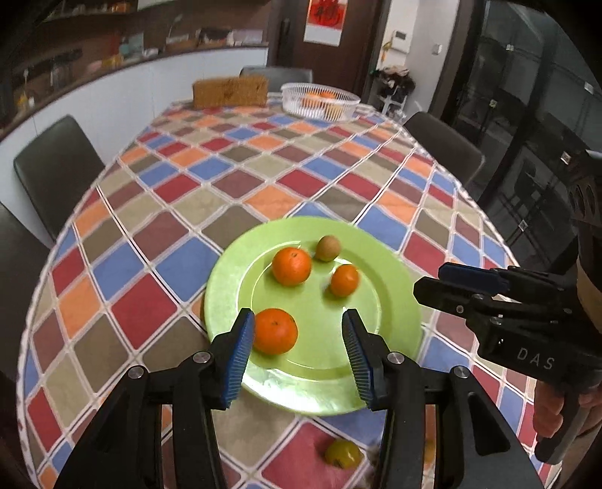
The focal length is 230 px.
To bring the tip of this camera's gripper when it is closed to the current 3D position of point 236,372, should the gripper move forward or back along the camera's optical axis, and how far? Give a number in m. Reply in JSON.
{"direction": "back", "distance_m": 0.053}

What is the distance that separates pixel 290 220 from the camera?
282 mm

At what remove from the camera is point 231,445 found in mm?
140

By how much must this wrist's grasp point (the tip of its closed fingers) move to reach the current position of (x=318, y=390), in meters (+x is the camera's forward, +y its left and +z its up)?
(0.038, -0.016, -0.077)

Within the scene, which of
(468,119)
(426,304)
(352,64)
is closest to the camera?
(426,304)

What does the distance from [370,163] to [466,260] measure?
0.938 ft

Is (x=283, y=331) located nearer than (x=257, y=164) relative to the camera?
Yes

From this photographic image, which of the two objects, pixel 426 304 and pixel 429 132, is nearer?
pixel 426 304

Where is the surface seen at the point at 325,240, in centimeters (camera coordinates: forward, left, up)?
(25.5, -2.9, 1.6)

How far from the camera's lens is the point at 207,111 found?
61.3 centimetres

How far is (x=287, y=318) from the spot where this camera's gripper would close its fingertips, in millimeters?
61

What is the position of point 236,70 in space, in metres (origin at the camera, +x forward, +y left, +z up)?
(1.245, 0.458, 1.360)

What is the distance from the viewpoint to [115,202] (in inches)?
11.88

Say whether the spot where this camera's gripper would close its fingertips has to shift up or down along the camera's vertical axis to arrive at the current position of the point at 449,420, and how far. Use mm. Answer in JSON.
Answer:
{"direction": "down", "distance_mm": 19}

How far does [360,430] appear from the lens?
0.522 feet

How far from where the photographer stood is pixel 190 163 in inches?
15.17

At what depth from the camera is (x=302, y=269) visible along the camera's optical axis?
0.228 metres

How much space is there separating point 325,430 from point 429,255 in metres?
0.274

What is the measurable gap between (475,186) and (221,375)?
1794 mm

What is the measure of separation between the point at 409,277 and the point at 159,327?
279 millimetres

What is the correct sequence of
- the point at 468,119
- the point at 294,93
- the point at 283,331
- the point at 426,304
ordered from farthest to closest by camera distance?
the point at 468,119
the point at 294,93
the point at 283,331
the point at 426,304

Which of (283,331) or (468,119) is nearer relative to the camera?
(283,331)

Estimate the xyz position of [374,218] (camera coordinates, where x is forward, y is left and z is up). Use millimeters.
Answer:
(340, -117, 57)

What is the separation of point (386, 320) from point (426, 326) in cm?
6.0

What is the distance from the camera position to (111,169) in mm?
368

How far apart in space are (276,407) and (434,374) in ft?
0.488

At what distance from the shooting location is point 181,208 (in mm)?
305
